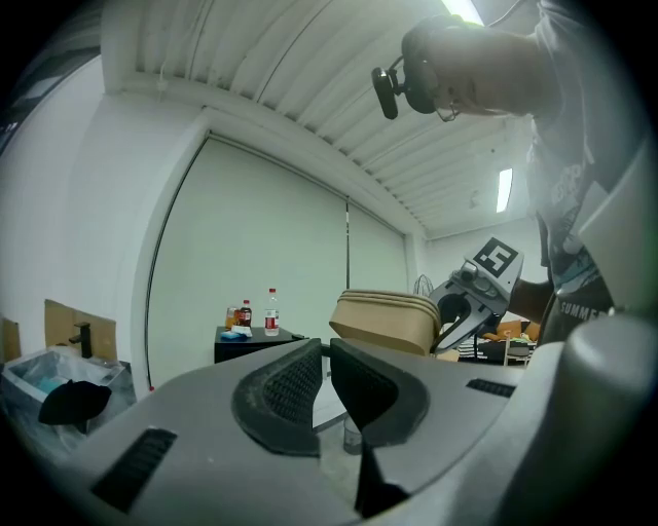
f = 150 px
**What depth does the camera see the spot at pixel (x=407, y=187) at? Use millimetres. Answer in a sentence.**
From the lens, the spot at pixel (x=407, y=187) is about 2249 millimetres away.

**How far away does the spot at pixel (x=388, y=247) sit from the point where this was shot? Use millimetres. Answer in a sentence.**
Relative to the camera, the spot at pixel (x=388, y=247) sits at a depth of 2568 millimetres.

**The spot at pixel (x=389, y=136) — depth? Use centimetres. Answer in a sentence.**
Seen from the camera, the spot at pixel (x=389, y=136) lies at a depth of 141.3 centimetres.

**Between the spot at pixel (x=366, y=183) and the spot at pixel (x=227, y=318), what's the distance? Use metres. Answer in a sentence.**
The estimated distance from the spot at pixel (x=227, y=318) to the spot at pixel (x=366, y=183) is 2.225 metres.

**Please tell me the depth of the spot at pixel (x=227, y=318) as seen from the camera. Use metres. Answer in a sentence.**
The distance from the camera to the spot at pixel (x=227, y=318) is 0.667 metres.

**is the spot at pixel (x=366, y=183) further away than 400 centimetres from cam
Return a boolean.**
false

